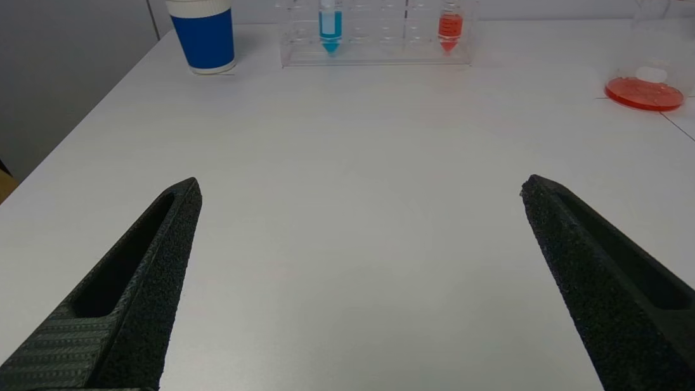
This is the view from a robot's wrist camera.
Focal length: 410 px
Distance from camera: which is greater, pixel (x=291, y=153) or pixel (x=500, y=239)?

Looks like pixel (x=291, y=153).

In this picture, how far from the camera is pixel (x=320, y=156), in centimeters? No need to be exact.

Roughly 37cm from the viewpoint.

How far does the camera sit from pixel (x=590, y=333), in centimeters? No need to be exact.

Estimated at 9cm.

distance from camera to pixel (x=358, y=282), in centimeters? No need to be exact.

It's roughly 27cm from the lens.

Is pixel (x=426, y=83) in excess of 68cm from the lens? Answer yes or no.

no

